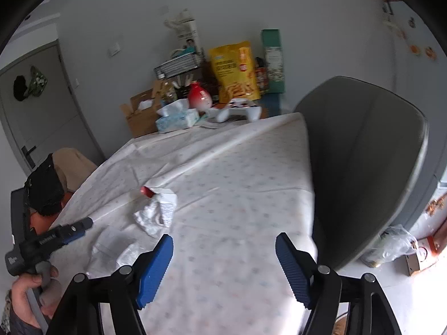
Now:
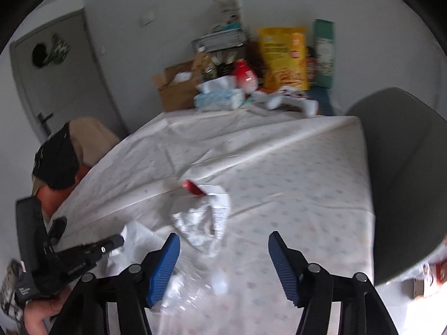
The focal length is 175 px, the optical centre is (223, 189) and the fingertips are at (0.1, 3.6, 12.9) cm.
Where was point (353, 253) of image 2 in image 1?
[285, 225]
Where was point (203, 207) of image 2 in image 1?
[153, 203]
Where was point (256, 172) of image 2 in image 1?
[200, 174]
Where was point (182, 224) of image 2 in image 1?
[141, 220]
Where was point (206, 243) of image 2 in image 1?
[159, 231]
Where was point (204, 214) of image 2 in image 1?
[156, 209]
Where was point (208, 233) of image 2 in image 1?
[159, 223]
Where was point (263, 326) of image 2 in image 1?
[202, 291]
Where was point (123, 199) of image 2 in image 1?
[100, 211]
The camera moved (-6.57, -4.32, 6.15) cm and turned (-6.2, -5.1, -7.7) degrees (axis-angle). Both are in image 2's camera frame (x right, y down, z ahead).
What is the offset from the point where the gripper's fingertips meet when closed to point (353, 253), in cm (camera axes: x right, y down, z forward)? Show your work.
Match in image 1: (285, 225)
Lens distortion: too large to triangulate
Depth by eye ≈ 16.6 cm
Right of the camera ≈ 16.7 cm
Down from the camera ≈ 8.2 cm
Offset = (right, down, depth) − fingertips = (16.7, 8.2, 16.6) − (0.1, 3.6, 12.9) = (16.6, 4.6, 3.7) cm
Between the fingers? no
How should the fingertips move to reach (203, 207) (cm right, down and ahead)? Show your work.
Match in image 1: (153, 203)
Lens distortion: too large to triangulate
Depth by eye ≈ 22.0 cm
Right of the camera = (x − centre x) × depth / focal length = (203 − 223) × 22.0 / 175 = -2.5 cm
Down from the camera = (y − centre y) × depth / focal length = (207 − 189) × 22.0 / 175 = 2.3 cm
Offset = (right, down, depth) − fingertips = (-2.5, 2.3, 22.0) − (0.1, 3.6, 12.9) = (-2.6, -1.3, 9.1) cm
Between the fingers? no
